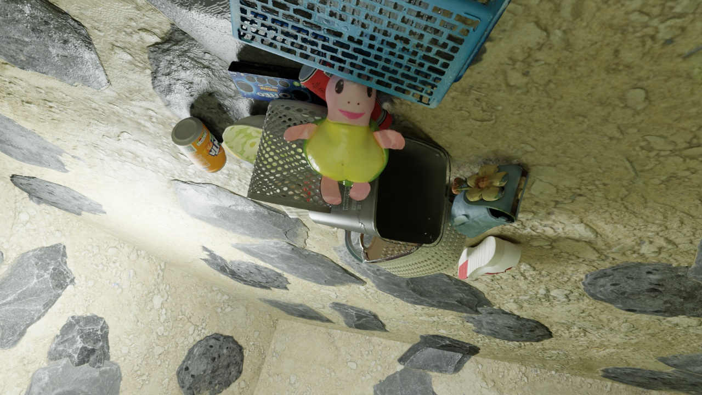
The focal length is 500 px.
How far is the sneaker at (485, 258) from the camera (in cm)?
134.1
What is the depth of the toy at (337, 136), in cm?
81.1
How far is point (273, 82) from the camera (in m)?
0.903
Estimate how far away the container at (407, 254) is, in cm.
115.0
